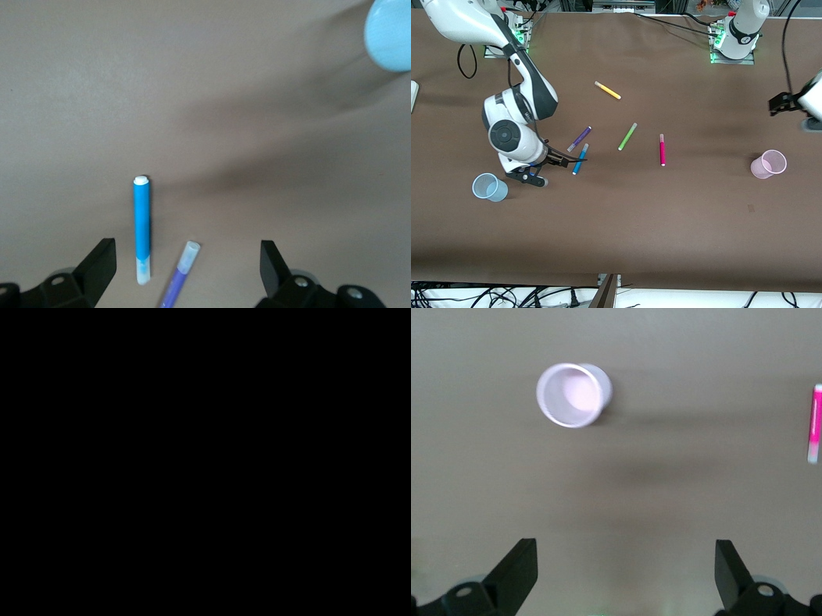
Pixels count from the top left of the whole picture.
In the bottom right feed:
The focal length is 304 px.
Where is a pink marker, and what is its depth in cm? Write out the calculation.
Position in the image: (817, 422)
Endpoints: (812, 463), (819, 383)
Span in pixels = sqrt((819 - 812)**2 + (463 - 383)**2) = 80 px
True span ~ 13.9 cm
Depth = focal length * true span / span in pixels = 304 * 13.9 / 80 = 52.8 cm
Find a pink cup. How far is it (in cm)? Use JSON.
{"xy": [573, 395], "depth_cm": 50.6}
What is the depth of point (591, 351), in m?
0.49
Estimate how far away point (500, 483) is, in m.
0.56
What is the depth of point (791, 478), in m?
0.53
